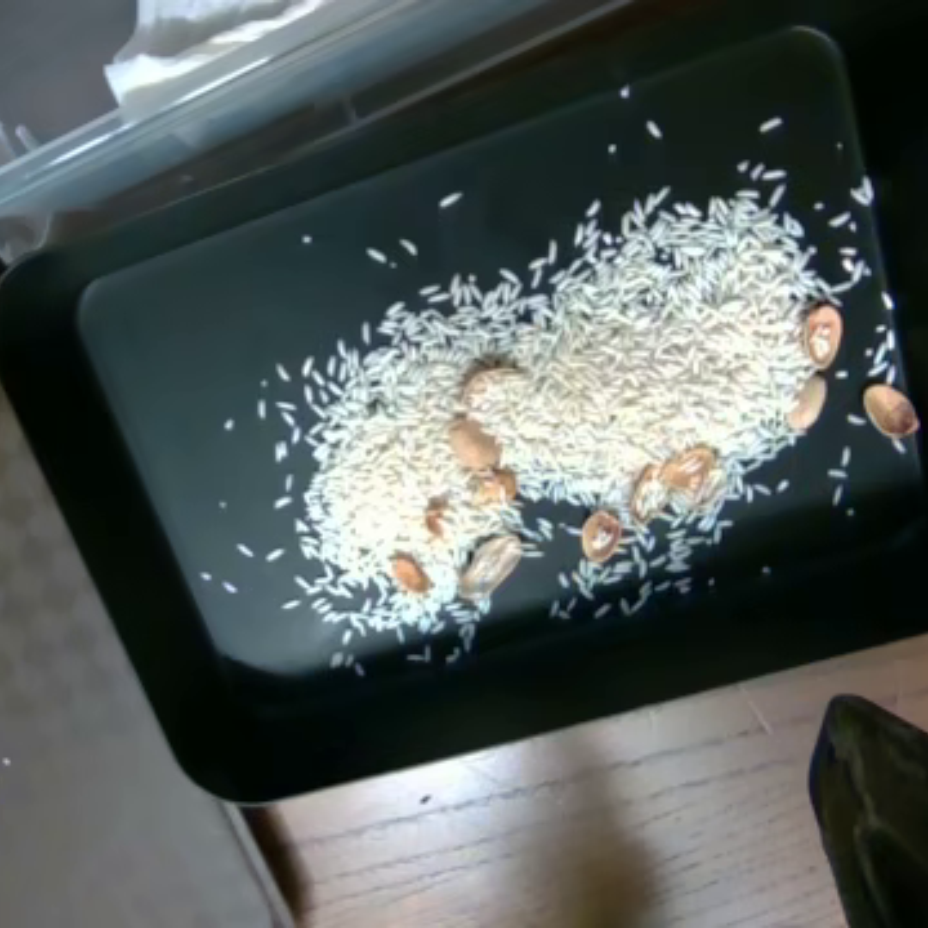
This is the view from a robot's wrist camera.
1. what sideways move puts the gripper in line with the shallow black tray @ (153,318)?
A: left 3.1 inches
B: right 3.1 inches
A
2. How deep is the shallow black tray @ (153,318) relative to the fingertips, in the gripper's pointing direction?
A: 7.7 inches
B: 4.1 inches
A
